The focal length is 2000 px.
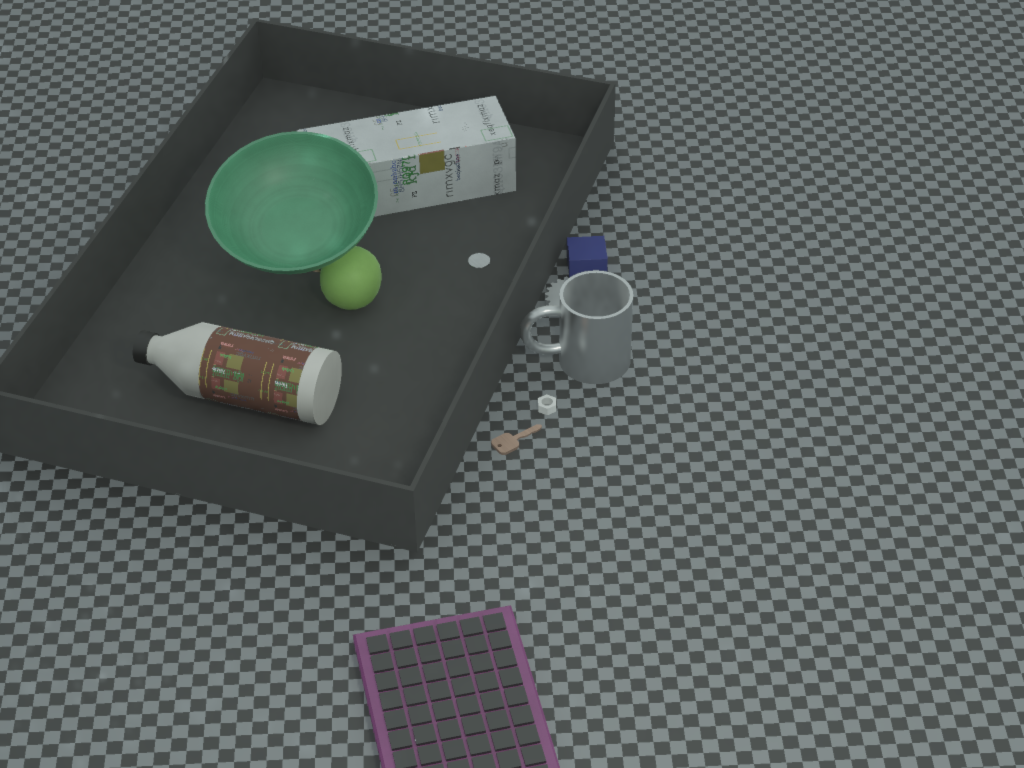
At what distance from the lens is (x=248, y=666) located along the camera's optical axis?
1590mm

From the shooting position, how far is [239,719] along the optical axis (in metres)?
1.55

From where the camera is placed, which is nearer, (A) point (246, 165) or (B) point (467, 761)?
(B) point (467, 761)

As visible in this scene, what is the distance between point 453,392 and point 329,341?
5.38 inches

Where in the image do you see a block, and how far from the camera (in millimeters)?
(586,254), 1919 millimeters

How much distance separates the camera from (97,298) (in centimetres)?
189.6

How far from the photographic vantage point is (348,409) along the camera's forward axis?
179.7 cm

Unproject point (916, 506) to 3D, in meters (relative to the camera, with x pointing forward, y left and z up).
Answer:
(1.707, -0.346, -0.105)

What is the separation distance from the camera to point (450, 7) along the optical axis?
227.6cm

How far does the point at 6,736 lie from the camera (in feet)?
5.06

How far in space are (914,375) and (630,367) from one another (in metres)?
0.26

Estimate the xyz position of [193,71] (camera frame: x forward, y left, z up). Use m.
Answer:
(2.189, 0.349, 0.343)

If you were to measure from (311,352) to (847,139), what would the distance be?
0.66 m

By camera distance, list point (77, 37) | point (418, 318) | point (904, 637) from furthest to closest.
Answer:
point (77, 37), point (418, 318), point (904, 637)

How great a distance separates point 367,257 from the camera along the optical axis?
186.6 cm

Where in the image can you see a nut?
[549,401]

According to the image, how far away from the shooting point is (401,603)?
5.365 feet

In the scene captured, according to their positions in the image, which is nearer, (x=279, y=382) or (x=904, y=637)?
(x=904, y=637)

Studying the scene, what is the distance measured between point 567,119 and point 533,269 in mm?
279
